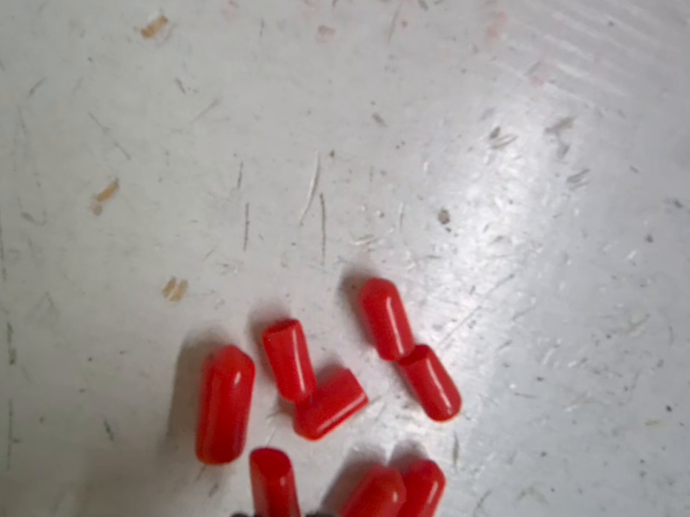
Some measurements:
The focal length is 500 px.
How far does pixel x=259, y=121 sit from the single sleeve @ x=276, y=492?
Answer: 0.077 m
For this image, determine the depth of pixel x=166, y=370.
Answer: 0.108 m
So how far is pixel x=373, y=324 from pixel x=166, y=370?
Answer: 0.049 m
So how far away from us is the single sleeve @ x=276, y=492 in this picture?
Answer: 0.110 m
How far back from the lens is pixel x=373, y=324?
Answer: 0.119 m
